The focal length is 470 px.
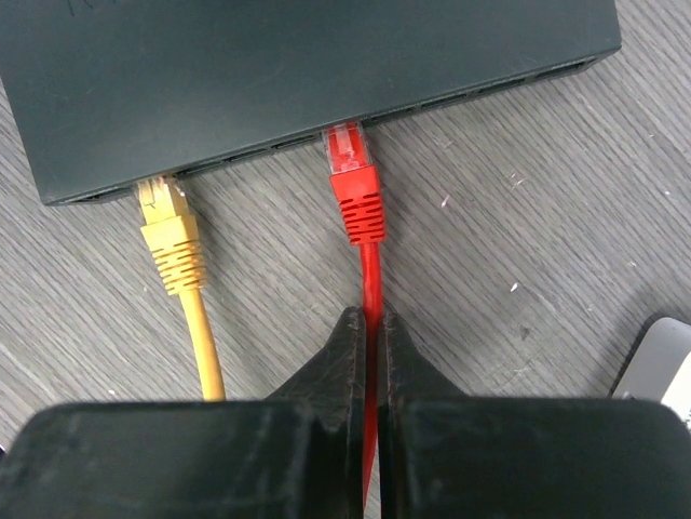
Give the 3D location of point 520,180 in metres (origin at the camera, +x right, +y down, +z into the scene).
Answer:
(0.053, -0.024, 0.138)

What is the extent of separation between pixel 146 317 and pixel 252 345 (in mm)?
37

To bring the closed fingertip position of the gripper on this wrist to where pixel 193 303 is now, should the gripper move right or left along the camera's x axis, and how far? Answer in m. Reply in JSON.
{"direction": "left", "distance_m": 0.053}

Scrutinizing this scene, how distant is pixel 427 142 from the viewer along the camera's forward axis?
14.1 cm

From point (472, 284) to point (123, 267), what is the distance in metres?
0.11

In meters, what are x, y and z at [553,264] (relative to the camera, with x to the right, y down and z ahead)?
(0.065, 0.001, 0.140)

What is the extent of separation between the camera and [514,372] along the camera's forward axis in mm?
146

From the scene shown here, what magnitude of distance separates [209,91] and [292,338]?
0.08m

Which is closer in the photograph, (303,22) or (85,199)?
(303,22)

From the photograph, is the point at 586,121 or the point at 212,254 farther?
the point at 212,254

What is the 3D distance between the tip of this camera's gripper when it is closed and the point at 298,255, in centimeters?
3.2

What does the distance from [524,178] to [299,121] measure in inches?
2.72

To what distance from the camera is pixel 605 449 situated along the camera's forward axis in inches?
1.22

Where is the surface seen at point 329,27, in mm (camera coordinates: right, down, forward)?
(-4, -58, 119)

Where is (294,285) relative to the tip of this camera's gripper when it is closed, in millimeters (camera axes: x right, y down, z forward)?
(-25, -11, 4)

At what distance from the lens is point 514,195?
13.9 cm

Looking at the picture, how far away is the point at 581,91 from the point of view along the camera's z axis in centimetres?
13.3

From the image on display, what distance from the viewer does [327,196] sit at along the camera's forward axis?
0.484 ft

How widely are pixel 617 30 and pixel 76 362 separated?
19.2 cm

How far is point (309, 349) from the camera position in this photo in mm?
155

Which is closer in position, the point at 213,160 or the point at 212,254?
the point at 213,160

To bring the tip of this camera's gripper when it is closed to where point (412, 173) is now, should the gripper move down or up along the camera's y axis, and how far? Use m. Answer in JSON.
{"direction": "up", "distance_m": 0.046}

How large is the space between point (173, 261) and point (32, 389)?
0.265 ft

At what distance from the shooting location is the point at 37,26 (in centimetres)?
12.8

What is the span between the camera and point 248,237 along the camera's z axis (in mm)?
153
